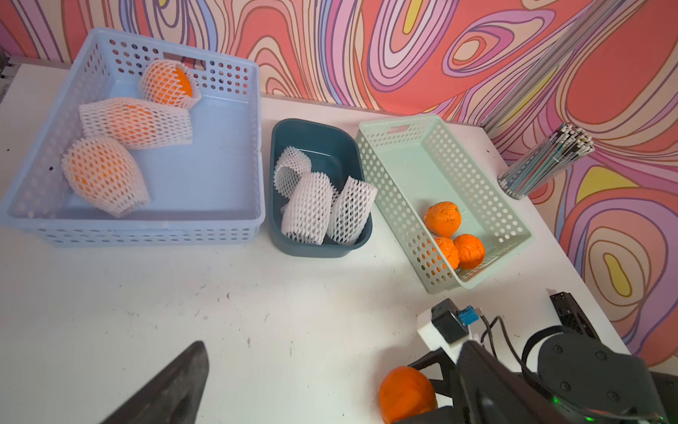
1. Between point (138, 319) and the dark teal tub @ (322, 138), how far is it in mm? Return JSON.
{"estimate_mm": 391}
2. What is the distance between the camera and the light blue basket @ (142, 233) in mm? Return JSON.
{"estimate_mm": 309}
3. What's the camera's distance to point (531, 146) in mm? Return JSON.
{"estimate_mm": 783}
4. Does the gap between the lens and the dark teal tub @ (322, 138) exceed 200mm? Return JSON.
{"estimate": true}
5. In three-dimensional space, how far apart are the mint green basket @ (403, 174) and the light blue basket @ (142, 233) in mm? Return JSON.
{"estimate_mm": 497}
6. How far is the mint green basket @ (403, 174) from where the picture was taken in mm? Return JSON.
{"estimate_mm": 602}
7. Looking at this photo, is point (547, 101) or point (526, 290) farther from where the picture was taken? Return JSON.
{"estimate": "point (547, 101)"}
